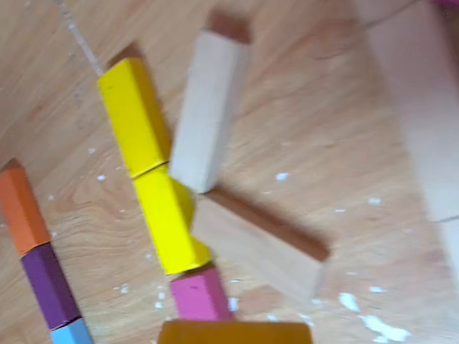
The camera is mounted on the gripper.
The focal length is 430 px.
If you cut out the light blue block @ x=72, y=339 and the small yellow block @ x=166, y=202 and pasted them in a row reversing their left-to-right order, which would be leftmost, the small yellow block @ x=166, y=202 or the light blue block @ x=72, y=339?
the small yellow block

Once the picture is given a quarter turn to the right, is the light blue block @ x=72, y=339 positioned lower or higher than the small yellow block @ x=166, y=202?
higher

